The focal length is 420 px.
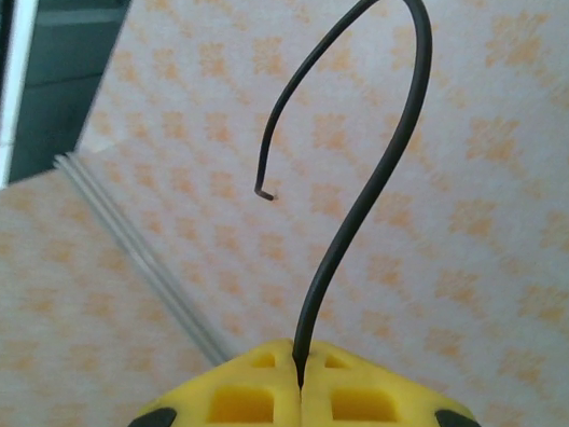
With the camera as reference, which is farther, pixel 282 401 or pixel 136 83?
pixel 136 83

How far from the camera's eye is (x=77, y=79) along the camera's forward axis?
2866mm

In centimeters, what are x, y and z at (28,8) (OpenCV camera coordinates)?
(-110.7, -89.0, 184.5)

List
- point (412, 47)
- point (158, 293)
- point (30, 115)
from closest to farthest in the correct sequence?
point (412, 47) < point (158, 293) < point (30, 115)

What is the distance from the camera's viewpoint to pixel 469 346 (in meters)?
0.528

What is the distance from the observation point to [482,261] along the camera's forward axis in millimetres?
473

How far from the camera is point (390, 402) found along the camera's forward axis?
69 mm

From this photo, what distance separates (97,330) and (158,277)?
0.466ft

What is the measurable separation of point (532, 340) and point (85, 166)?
2.733ft

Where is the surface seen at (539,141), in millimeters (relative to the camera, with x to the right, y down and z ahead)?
(246, -69, 391)

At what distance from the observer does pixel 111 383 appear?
0.729 m

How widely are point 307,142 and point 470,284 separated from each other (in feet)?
0.871

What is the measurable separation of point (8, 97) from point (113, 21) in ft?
2.837

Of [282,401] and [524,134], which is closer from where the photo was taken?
[282,401]

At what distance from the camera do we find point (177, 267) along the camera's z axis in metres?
0.836

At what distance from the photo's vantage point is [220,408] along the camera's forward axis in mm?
71

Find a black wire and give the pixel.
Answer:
(374, 186)

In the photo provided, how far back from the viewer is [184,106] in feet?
2.118
